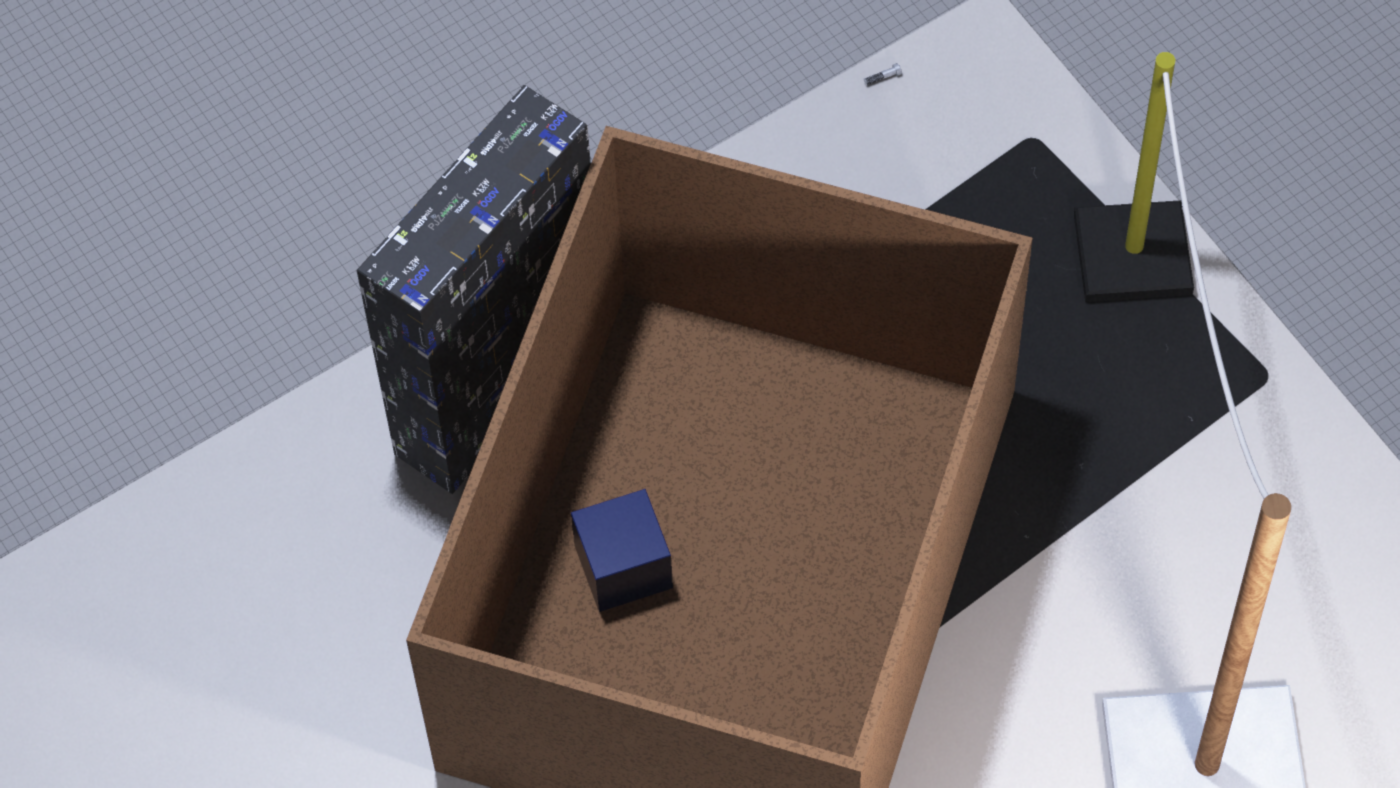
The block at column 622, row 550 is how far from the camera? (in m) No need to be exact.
The distance from the camera to the block at column 622, row 550 is 2.5 metres.
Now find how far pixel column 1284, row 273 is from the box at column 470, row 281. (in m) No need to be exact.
The straight-line distance between the box at column 470, row 281 and pixel column 1284, row 273 is 1.4 metres.
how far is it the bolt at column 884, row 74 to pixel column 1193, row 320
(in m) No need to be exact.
The estimated distance from pixel column 1193, row 320 to the bolt at column 884, row 74 is 0.3 metres.
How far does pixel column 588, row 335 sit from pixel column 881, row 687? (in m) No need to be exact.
The distance separating pixel column 881, row 687 and pixel column 588, row 335 is roughly 0.4 metres.
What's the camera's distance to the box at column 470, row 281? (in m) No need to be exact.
Looking through the camera, the box at column 470, row 281 is about 2.4 metres away.
